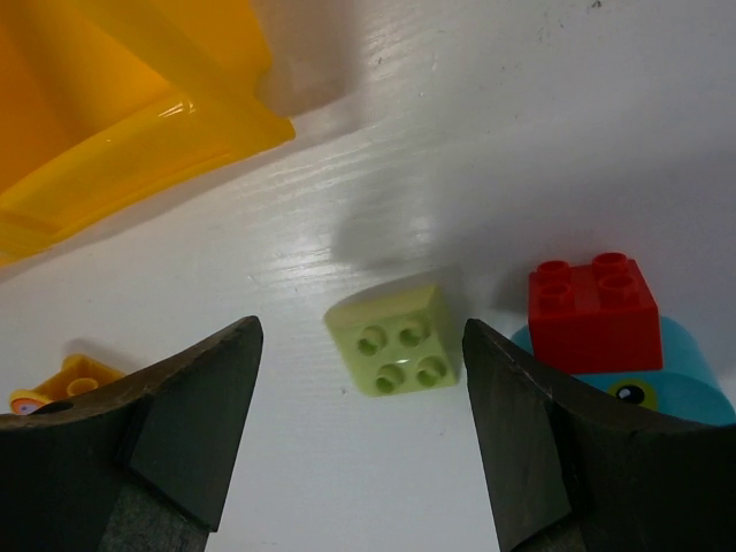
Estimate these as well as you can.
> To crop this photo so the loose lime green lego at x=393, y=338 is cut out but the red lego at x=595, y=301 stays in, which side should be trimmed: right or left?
Left.
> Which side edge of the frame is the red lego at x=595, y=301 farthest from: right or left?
Left.
